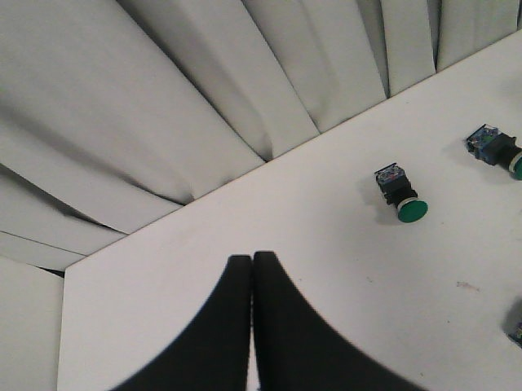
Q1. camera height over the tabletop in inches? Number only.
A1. 19.9

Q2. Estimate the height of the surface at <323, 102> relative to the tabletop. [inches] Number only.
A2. 2.7

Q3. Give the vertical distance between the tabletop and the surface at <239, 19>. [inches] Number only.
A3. 10.7

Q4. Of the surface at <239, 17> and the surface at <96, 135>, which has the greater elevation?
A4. surface at <239, 17>

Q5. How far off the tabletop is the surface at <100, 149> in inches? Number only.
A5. 8.2

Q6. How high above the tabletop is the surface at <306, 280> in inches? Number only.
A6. 0.0

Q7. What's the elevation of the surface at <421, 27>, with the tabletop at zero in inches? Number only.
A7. 4.7

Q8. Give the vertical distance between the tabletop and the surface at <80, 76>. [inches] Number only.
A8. 12.3

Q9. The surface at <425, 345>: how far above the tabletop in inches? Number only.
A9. 0.0

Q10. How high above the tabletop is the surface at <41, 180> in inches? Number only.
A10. 8.6

